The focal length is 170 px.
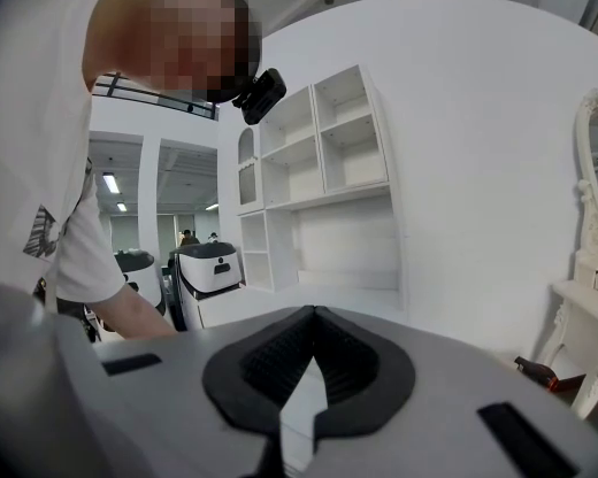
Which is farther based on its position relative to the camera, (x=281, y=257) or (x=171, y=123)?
(x=171, y=123)

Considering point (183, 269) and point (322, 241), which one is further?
point (183, 269)

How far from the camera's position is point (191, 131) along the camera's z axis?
5.922ft

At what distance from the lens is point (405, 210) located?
0.753 metres

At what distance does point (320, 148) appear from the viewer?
28.83 inches

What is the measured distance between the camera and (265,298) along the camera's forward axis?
3.179 feet

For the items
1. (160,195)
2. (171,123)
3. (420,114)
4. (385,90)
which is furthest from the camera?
(160,195)

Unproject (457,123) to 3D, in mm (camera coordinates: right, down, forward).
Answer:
(720, -526, 501)

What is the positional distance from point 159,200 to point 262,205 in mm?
5223

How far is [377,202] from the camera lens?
844mm

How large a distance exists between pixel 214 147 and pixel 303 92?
1.778 metres

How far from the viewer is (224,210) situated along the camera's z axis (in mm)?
1985

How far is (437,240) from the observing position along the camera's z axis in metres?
0.663

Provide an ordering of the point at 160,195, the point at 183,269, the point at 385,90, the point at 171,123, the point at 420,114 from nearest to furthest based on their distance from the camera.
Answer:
the point at 420,114
the point at 385,90
the point at 183,269
the point at 171,123
the point at 160,195

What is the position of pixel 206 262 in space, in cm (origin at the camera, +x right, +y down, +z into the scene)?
(-77.9, 20.5, 139.1)

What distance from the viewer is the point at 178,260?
1.411 meters

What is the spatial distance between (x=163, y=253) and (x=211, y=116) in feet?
17.827

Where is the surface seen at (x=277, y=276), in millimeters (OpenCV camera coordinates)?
(-130, 227, 1048)

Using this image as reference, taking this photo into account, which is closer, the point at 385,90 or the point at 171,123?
the point at 385,90

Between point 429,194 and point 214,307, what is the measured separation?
4.103 ft

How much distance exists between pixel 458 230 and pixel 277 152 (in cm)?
101.2

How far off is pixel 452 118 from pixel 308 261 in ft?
3.847

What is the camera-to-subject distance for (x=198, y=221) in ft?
19.661
